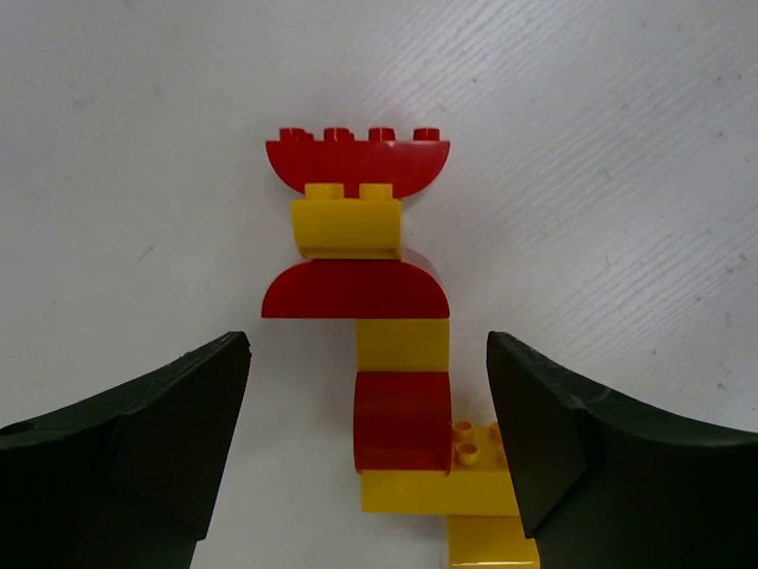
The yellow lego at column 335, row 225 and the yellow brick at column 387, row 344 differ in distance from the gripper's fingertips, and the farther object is the yellow lego.
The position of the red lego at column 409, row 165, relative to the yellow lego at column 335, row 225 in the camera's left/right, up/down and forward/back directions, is 2.3 centimetres right, 2.3 centimetres up and 2.1 centimetres forward.
